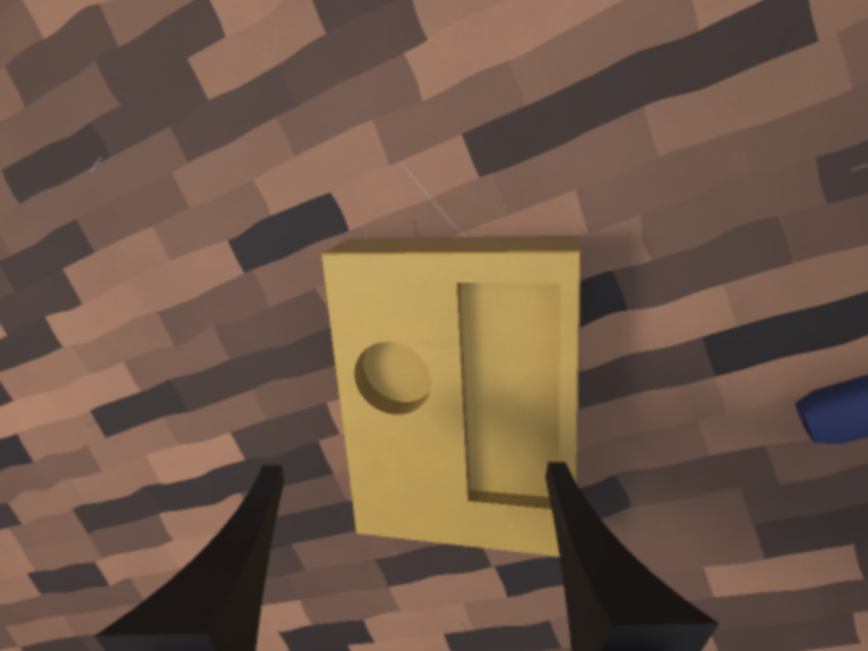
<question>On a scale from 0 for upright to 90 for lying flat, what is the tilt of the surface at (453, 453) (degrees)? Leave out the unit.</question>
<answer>90</answer>
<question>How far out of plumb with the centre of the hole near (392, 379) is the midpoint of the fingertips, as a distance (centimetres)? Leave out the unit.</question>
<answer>1.9</answer>
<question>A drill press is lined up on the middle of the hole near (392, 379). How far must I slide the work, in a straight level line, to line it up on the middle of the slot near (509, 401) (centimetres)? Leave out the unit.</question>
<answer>3.8</answer>
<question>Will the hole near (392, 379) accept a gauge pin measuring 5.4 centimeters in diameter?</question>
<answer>No</answer>
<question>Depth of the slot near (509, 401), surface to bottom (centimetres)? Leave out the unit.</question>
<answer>0.6</answer>
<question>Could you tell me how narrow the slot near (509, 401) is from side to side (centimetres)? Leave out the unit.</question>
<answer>3.0</answer>
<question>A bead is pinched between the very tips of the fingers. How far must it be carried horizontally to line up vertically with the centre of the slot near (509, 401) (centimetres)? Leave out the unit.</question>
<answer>2.0</answer>
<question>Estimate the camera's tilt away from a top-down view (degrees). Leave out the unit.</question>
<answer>25</answer>
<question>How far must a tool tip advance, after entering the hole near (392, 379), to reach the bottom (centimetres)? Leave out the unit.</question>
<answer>0.9</answer>
